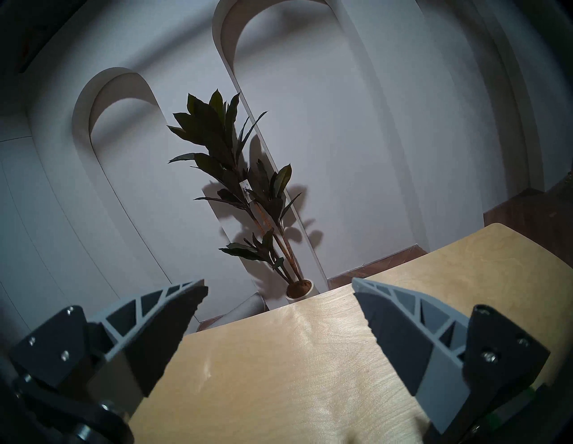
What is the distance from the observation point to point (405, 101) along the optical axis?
3.949 ft

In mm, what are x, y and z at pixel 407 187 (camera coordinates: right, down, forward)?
(880, -230, 1458)

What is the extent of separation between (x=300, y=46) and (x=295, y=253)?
1.40m

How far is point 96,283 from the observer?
61.86 inches

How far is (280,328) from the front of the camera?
475 millimetres

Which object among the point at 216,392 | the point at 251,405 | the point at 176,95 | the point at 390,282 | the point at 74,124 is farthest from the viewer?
the point at 74,124

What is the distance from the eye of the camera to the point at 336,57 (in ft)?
4.27

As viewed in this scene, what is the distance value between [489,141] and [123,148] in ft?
9.39

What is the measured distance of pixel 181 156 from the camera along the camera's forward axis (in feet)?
3.89

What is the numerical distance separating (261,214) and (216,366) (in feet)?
3.15

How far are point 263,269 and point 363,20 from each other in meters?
1.73

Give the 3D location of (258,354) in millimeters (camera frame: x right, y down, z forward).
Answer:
(-48, 277, 431)

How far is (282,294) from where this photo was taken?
5.412 ft

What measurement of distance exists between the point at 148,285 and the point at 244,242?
3.070 ft

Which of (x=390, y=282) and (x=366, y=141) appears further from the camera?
(x=366, y=141)

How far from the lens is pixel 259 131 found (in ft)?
4.87

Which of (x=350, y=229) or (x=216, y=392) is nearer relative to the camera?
(x=216, y=392)

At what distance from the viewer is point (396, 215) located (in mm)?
1619

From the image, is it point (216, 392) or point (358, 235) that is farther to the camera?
point (358, 235)

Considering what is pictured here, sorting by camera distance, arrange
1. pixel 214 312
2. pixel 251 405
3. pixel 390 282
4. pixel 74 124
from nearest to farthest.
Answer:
pixel 251 405
pixel 390 282
pixel 74 124
pixel 214 312

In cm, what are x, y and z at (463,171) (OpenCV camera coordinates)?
(123.0, -33.1, 130.7)

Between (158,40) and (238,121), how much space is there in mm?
755

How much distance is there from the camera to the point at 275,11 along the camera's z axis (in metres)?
1.22
